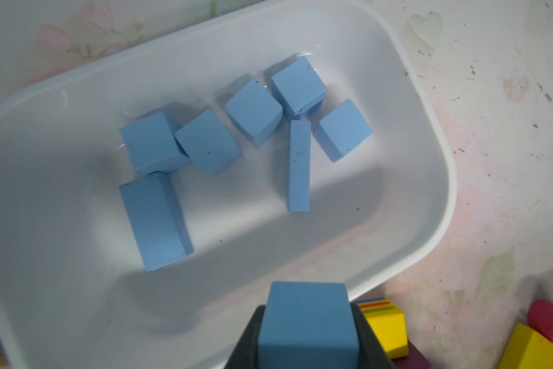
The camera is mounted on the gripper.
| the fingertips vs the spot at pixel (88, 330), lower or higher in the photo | Higher |
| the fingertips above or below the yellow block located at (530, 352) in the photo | Above |
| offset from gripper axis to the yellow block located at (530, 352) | Right: 176 mm and down: 112 mm |
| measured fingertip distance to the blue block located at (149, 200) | 132 mm |
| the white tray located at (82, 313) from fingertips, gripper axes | Left: 137 mm, down: 46 mm and forward: 29 mm |
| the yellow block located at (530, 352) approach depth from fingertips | 43 mm |
